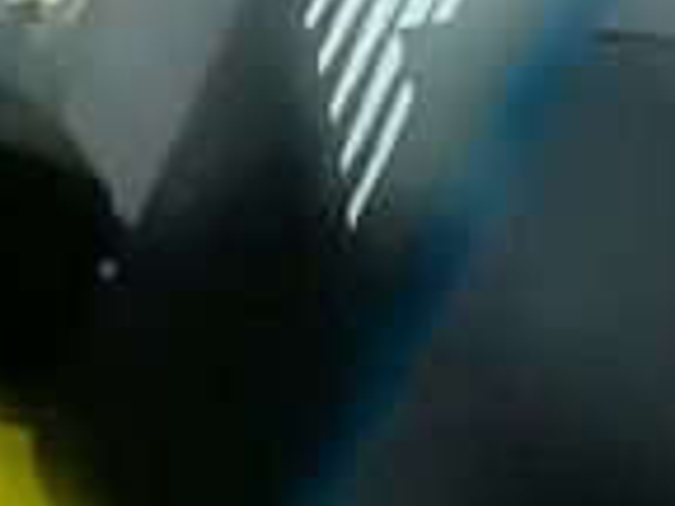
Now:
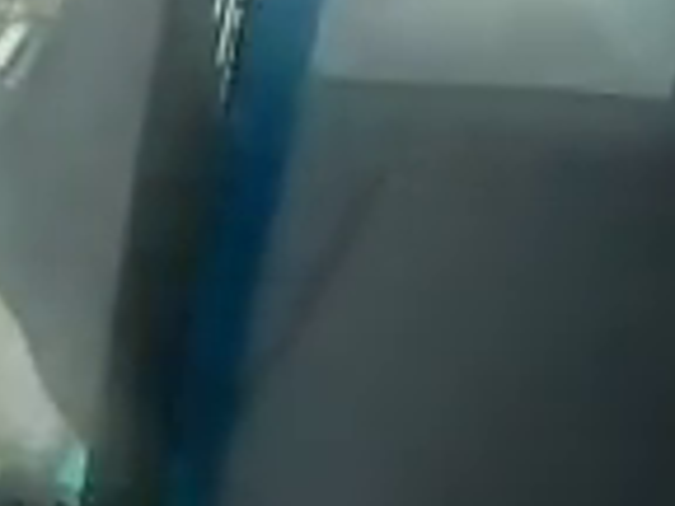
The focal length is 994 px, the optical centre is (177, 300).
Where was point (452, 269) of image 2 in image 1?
[522, 220]
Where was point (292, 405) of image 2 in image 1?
hidden
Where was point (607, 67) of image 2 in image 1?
out of view
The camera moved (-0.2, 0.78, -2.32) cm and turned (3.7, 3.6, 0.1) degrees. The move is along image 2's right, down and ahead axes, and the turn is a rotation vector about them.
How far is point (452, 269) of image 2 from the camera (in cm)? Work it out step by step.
Match in image 1: (522, 220)
Lens distortion: too large to triangulate
Depth ≈ 52.5 cm
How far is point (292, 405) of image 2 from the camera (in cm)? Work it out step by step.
Match in image 1: hidden, so can't triangulate
Depth ≈ 60.2 cm
